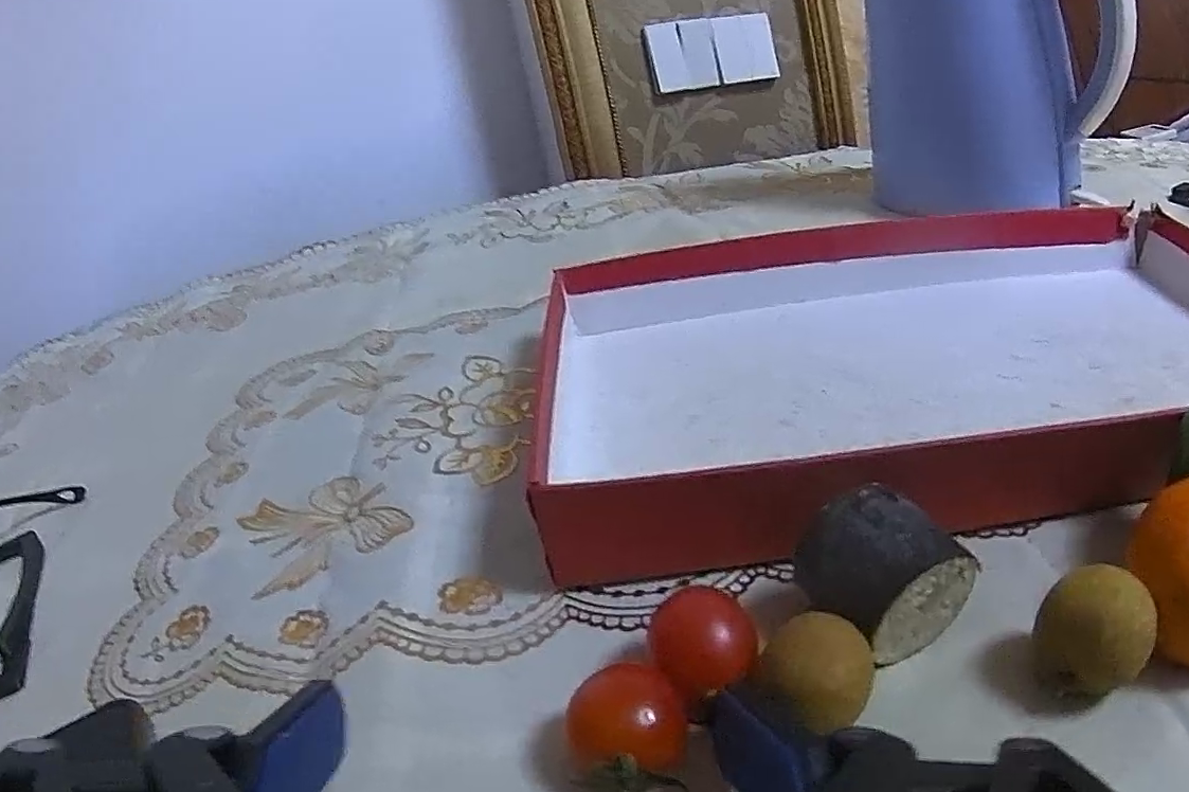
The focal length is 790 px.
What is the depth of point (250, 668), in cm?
21.4
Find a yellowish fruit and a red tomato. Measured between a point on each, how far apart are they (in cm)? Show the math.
Yellowish fruit: at (815, 662), depth ≈ 14.8 cm
Red tomato: at (703, 637), depth ≈ 16.3 cm
Gap across the image ≈ 2.0 cm
Depth gap = 16.3 − 14.8 = 1.5 cm
Distance = √(gap across the image² + depth gap²) = √(2.0² + 1.5²) = 2.5 cm
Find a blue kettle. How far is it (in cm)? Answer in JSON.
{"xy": [979, 112], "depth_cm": 37.2}
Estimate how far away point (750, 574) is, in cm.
20.4
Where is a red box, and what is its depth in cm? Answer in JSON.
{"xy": [715, 403], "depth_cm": 27.9}
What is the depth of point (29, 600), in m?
0.27
